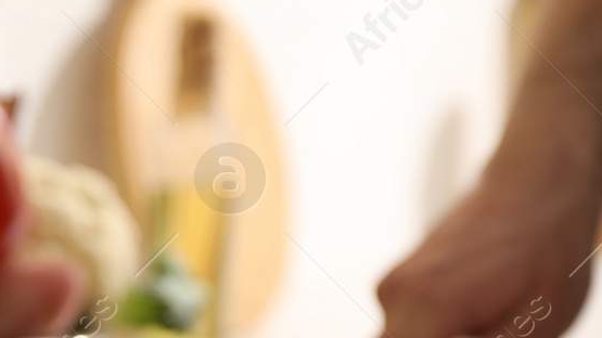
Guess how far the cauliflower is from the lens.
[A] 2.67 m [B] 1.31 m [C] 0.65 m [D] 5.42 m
[B]
